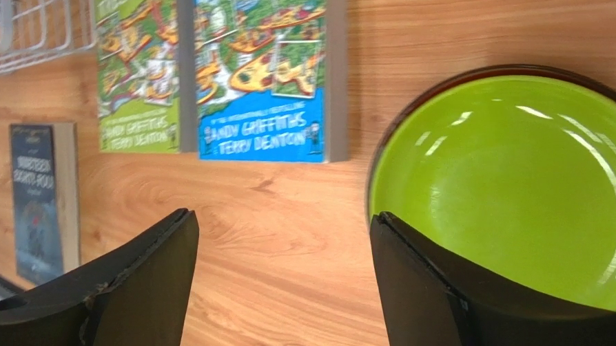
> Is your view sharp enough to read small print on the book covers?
No, the image is a bit blurry, so only the larger lettering can be made out.
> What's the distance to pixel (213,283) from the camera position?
15.9 in
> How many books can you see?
You can see three books.
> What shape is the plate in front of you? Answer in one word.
Round
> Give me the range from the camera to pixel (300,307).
13.8 in
